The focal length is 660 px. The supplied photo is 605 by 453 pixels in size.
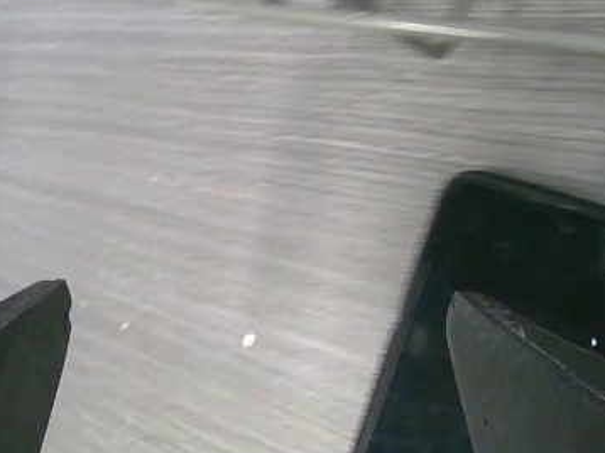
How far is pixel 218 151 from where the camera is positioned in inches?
12.00

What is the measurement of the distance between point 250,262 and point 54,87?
0.173 meters

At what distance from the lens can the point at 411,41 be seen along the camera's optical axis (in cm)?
25.5

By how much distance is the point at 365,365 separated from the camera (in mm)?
261

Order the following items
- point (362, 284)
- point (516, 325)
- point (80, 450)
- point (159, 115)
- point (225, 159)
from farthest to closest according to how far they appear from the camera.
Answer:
point (80, 450) → point (159, 115) → point (225, 159) → point (362, 284) → point (516, 325)

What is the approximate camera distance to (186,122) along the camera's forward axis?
31.7 centimetres

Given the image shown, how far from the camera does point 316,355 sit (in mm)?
273

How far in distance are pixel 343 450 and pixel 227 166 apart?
0.133m

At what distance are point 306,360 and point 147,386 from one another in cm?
9.5

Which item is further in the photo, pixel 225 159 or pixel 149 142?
pixel 149 142

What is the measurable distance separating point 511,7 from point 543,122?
0.043 meters

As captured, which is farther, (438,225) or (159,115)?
(159,115)

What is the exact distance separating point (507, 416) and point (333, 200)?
166 millimetres

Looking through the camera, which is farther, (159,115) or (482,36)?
(159,115)

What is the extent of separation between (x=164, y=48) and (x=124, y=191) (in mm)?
76

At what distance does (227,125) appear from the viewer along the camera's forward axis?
0.303m

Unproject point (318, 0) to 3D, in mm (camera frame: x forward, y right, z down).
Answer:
(279, 6, -95)

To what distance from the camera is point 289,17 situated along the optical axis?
282 millimetres

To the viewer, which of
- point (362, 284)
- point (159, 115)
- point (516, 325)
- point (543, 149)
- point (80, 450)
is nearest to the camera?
point (516, 325)

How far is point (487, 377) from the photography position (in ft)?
0.405

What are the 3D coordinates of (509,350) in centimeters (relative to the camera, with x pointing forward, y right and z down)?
(11.3, 3.5, 2.1)

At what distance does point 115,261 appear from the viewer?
1.116ft

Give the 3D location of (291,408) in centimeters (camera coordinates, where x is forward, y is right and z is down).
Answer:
(27.9, -0.5, 7.6)
